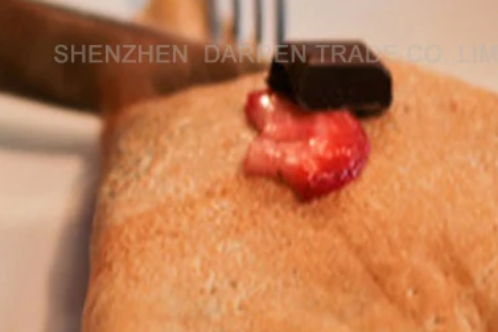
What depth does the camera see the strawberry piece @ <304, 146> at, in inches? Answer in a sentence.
From the viewpoint of this photo, the strawberry piece @ <304, 146> is 15.4 in away.
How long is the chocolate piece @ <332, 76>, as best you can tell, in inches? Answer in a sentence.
The maximum extent of the chocolate piece @ <332, 76> is roughly 1.1 in.
